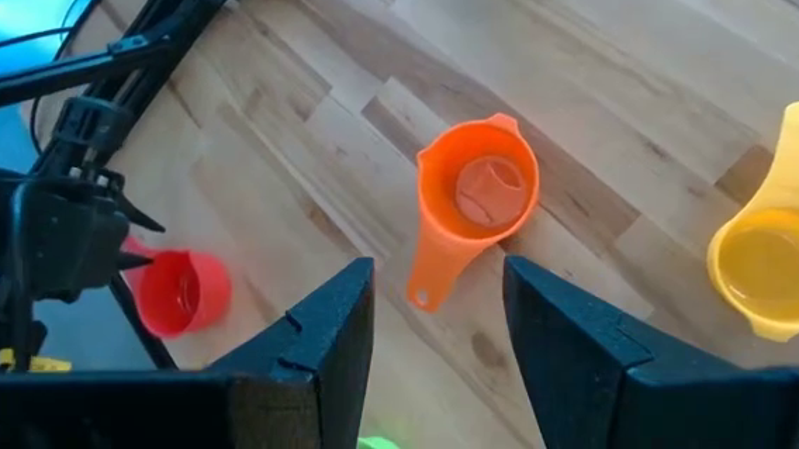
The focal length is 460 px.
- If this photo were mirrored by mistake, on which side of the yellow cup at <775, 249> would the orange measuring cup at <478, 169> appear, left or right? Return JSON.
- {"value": "right"}
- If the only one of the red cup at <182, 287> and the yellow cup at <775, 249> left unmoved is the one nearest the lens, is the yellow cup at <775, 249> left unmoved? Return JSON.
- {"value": "yes"}
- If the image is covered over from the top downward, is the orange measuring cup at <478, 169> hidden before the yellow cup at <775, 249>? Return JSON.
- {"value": "yes"}
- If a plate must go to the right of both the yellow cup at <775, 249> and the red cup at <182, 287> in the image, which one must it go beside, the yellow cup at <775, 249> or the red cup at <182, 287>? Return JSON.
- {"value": "the yellow cup"}
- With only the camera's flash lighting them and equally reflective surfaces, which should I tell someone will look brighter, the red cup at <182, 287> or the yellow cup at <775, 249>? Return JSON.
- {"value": "the yellow cup"}
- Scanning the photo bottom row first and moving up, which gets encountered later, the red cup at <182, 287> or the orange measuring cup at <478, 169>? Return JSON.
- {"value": "the orange measuring cup"}
